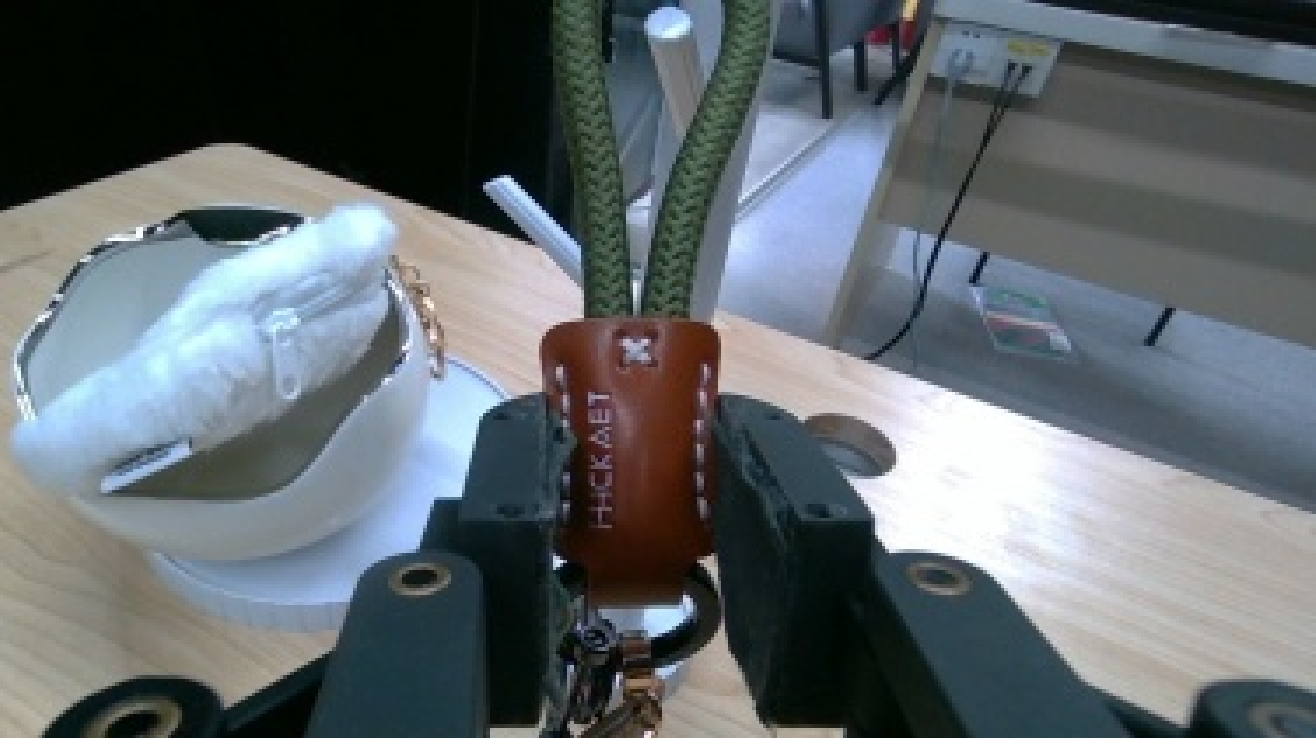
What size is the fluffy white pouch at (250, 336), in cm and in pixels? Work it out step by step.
Actual size ≈ 11.6 cm
Edges: (35, 480), (394, 241)
Size in the image = √((394 - 35)² + (480 - 241)²) = 431 px
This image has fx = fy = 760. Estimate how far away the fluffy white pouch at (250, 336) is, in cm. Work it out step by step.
Distance from the camera = focal length × actual size / size in the image = 760 × 11.6 / 431 = 20.5 cm
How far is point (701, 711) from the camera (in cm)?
26.6
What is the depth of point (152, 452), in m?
0.198
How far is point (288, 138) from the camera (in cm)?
133.9
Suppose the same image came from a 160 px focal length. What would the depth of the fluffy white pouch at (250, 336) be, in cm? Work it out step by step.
Distance from the camera = focal length × actual size / size in the image = 160 × 11.6 / 431 = 4.3 cm
